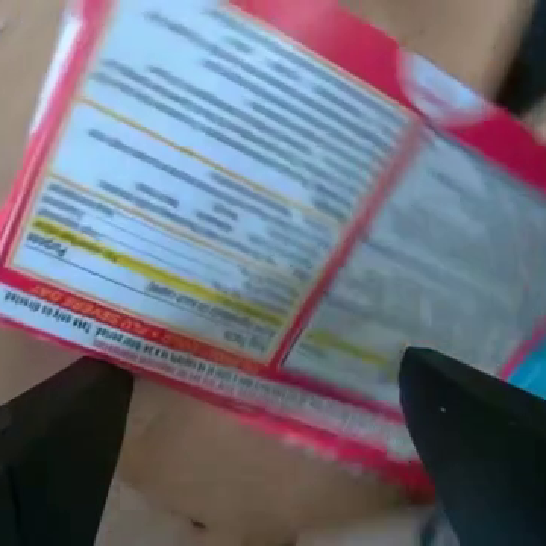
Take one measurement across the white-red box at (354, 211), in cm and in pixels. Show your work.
Physical size ≈ 7.7 cm
Endpoints: (266, 425), (419, 55)
Apparent size = √((419 - 266)² + (425 - 55)²) = 400 px
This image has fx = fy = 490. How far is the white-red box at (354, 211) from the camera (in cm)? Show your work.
Depth = focal length · physical size / apparent size = 490 · 7.7 / 400 = 9.4 cm
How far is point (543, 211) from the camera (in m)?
0.091
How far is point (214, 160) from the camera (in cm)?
8.5
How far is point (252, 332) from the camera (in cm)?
9.8
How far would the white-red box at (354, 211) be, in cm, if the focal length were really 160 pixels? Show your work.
Depth = focal length · physical size / apparent size = 160 · 7.7 / 400 = 3.1 cm
